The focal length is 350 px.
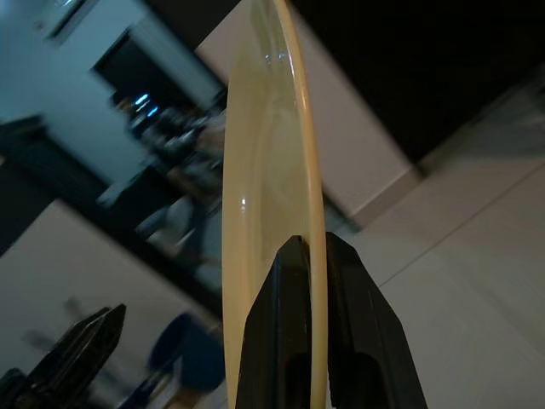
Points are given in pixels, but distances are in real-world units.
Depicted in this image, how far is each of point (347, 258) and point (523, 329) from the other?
97.1 centimetres

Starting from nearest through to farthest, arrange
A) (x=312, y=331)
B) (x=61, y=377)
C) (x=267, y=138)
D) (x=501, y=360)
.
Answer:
(x=312, y=331)
(x=267, y=138)
(x=61, y=377)
(x=501, y=360)

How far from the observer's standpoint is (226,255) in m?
0.217

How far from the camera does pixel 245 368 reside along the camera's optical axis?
0.209ft

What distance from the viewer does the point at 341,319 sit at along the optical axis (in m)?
0.070

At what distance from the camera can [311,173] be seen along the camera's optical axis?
0.243ft

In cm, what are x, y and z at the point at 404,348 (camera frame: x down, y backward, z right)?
(2.8, -6.6, 2.5)

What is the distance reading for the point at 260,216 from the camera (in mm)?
188

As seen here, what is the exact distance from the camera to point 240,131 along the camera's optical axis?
19.0cm

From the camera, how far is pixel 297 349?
6.3 centimetres

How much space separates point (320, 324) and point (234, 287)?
5.80 inches

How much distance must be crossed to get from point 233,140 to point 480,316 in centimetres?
92.3

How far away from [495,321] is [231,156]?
3.016 ft

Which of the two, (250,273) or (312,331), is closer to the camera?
(312,331)

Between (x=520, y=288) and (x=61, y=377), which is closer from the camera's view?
(x=61, y=377)

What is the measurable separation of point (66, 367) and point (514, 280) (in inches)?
38.91

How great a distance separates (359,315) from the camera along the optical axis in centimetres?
7.0

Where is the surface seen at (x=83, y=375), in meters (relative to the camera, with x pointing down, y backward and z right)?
(0.125, -0.246, -0.136)

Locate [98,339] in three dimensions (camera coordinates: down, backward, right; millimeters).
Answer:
(107, -263, -133)

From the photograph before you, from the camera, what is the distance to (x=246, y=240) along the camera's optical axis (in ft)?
0.677

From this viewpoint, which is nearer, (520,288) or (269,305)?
(269,305)

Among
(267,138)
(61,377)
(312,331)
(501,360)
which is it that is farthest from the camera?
(501,360)

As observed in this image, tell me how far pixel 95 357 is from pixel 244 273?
0.482 ft
